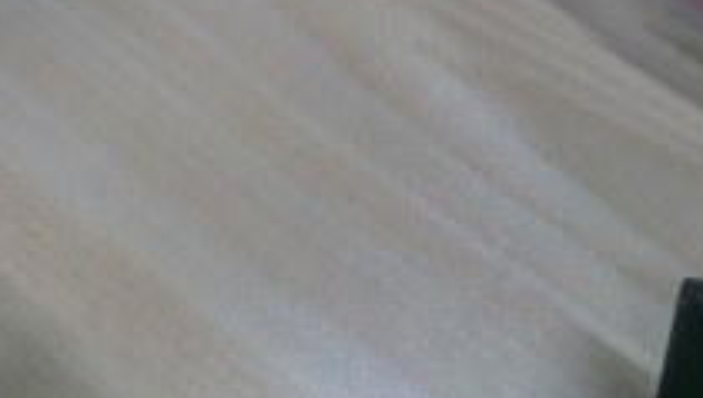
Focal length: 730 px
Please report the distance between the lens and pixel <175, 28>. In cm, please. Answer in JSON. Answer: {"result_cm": 12.7}
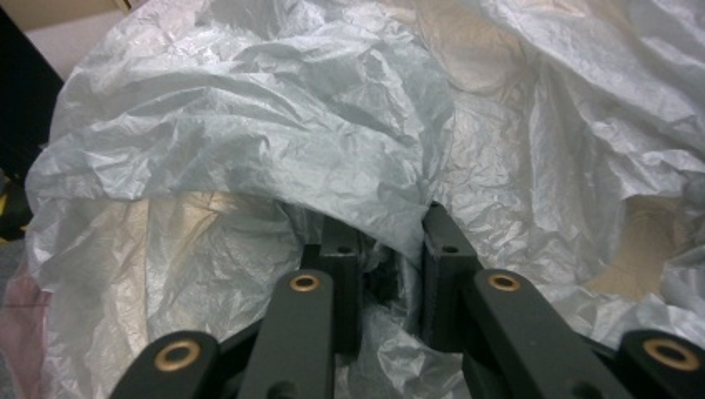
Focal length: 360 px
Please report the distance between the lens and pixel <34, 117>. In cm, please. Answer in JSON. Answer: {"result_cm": 105.1}
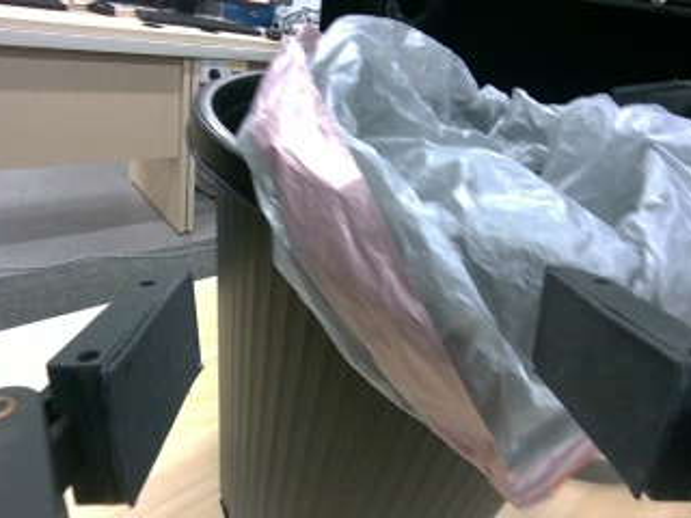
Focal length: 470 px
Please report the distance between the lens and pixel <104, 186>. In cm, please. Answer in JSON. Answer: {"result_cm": 207.2}
